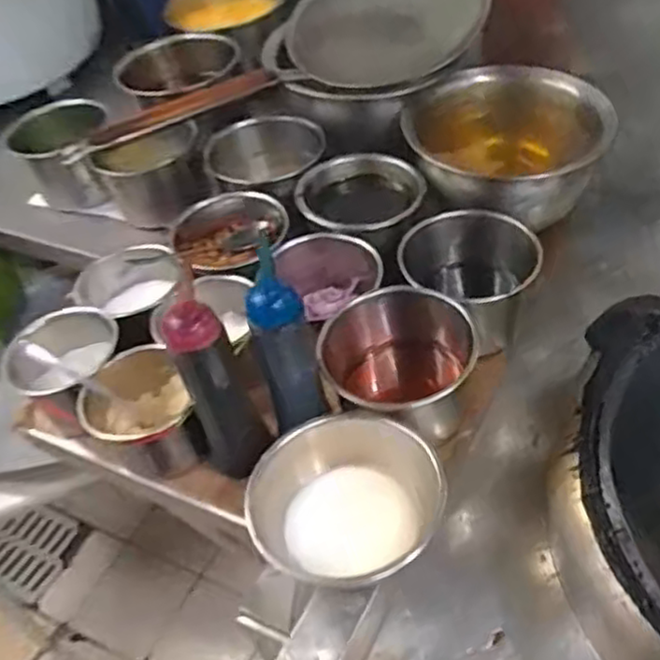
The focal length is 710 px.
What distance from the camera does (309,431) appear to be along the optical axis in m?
0.68

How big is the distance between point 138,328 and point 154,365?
6.3 cm

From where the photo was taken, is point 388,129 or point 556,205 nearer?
point 556,205

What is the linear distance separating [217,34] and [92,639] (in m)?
1.16

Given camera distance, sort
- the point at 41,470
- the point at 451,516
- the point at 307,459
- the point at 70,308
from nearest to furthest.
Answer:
the point at 307,459 → the point at 451,516 → the point at 70,308 → the point at 41,470

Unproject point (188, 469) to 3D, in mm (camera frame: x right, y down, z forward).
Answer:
(-142, 147, 758)

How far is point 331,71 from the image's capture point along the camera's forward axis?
3.518ft

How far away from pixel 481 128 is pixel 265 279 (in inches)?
20.13

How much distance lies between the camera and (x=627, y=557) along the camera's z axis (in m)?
0.56

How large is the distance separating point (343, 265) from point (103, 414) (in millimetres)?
336

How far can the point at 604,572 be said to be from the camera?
581 millimetres

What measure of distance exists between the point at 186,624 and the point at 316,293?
886 millimetres

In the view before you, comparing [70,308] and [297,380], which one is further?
[70,308]

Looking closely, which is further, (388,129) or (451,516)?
(388,129)

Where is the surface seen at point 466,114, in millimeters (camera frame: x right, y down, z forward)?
(190, -293, 967)

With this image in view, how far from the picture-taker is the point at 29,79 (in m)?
1.37

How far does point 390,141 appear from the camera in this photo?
1.00m

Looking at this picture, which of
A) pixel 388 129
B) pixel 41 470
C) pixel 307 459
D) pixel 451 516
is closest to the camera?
pixel 307 459

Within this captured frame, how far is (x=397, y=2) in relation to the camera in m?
1.05

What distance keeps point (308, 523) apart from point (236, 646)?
2.837 ft

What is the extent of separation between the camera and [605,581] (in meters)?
0.58

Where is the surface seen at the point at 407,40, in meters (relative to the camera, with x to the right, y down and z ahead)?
(0.119, -0.421, 1.054)

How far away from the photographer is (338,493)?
66.9 centimetres
